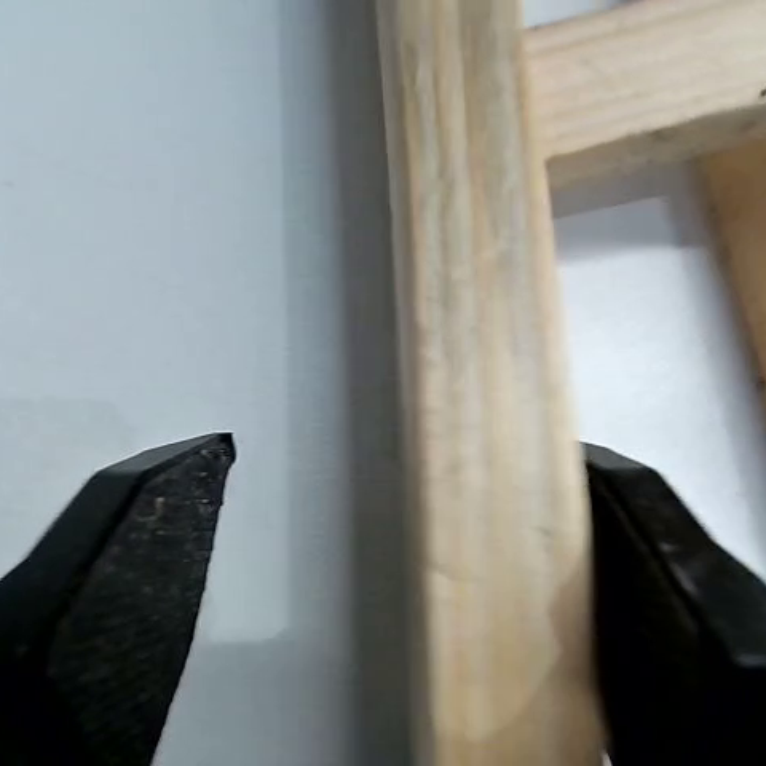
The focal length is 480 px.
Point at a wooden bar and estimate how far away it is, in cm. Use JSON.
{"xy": [503, 674], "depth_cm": 6.5}
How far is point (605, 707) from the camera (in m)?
0.07
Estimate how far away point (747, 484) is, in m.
0.10
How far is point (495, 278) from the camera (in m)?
0.08
